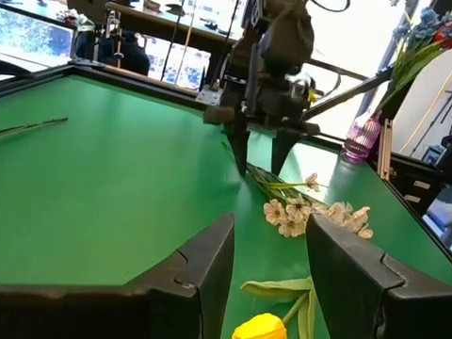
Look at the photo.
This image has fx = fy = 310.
Which vertical rule-of-thirds line is the green stem at (295, 307) nearer to: left or right?
Answer:
right
With the gripper at the image centre, which of its sides is more likely to bump the green stem at (295, 307), right or left?
Answer:
right
